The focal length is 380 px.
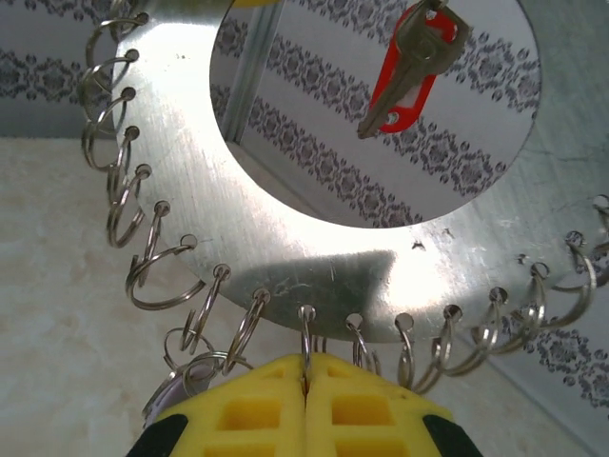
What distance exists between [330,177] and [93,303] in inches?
18.60

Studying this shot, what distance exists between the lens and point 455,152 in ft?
1.851

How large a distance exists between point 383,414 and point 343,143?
659mm

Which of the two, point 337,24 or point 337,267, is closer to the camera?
point 337,267

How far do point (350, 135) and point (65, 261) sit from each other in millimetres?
490

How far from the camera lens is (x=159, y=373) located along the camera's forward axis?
0.341 m

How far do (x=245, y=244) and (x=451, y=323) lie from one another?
0.053 meters

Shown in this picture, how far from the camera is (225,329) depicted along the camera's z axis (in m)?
0.411

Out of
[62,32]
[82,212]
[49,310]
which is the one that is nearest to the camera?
[49,310]

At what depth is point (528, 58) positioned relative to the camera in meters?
0.485

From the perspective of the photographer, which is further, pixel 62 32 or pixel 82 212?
pixel 62 32

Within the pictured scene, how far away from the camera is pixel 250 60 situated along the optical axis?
0.792 meters

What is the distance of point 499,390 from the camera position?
1.626 ft

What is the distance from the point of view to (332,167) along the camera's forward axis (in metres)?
0.718

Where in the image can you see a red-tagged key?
[408,77]

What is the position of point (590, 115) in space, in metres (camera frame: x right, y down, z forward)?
(0.067, -0.027, 0.086)

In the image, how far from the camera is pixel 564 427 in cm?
49.1

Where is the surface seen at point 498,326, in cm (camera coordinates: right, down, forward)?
(4.6, 2.2, 8.9)
